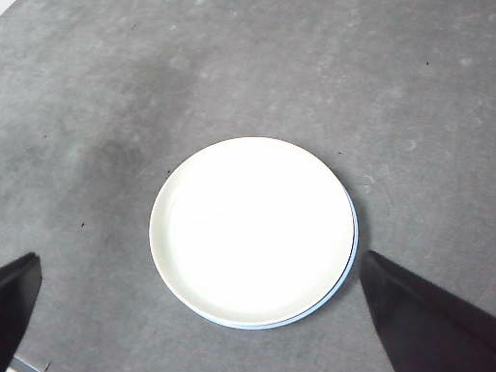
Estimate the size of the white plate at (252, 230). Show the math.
Physical size ≈ 20.1 cm
Edges: (183, 303), (323, 163)
Apparent size = √((323 - 183)² + (303 - 163)²) = 198 px
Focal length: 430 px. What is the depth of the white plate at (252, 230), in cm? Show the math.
Depth = focal length × physical size / apparent size = 430 × 20.1 / 198 = 43.7 cm
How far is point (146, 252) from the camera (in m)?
0.48
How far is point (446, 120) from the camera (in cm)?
47.8
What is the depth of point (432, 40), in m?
0.55
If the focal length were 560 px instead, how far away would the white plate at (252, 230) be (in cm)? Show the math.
Depth = focal length × physical size / apparent size = 560 × 20.1 / 198 = 56.8 cm
